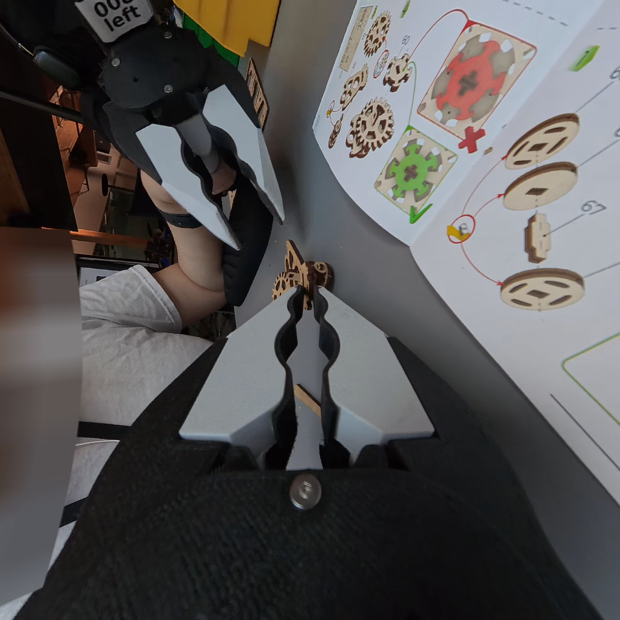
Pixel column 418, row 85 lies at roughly 97 mm from the camera.
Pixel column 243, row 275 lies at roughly 319 mm from the camera.
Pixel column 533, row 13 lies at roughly 72 mm from the camera.
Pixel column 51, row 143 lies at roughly 4047 mm from the camera.
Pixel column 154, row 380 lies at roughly 323 mm from the camera.
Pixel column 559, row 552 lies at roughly 68 mm from the camera.
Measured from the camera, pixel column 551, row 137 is 72 mm away.
